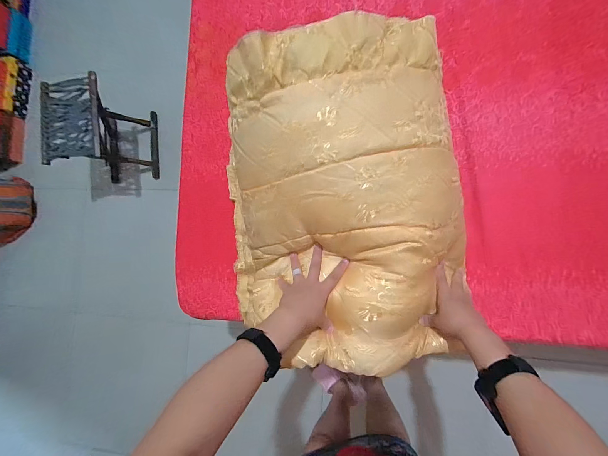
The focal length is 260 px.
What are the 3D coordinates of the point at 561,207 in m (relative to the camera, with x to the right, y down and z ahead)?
(0.559, -0.045, 0.572)

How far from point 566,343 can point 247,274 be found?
0.697m

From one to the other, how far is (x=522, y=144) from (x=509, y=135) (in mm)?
33

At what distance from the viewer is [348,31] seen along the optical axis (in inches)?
15.83

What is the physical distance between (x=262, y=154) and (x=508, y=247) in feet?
1.842

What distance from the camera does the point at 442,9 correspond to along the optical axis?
640mm

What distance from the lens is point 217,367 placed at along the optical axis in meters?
0.310

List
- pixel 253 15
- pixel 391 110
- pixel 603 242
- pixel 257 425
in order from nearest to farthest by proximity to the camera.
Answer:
pixel 391 110
pixel 603 242
pixel 253 15
pixel 257 425

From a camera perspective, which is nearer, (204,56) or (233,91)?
(233,91)

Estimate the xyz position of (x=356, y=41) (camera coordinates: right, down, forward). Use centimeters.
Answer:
(8.1, -28.5, 40.3)

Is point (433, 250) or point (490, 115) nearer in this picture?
point (433, 250)

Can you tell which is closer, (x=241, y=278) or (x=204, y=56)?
(x=241, y=278)

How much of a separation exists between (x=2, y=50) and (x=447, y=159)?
2278mm

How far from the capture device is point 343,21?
1.319ft

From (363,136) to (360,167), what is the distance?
4.8 cm

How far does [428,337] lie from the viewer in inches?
19.75

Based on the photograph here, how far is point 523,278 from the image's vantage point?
0.572m

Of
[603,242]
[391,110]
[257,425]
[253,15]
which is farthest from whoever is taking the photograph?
[257,425]

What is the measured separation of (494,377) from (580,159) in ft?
1.779

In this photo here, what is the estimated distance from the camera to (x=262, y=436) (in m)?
1.100

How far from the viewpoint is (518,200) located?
58.3 cm

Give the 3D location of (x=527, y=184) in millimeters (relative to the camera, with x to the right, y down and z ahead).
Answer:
(496, -97, 584)

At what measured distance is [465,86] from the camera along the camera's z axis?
615 mm
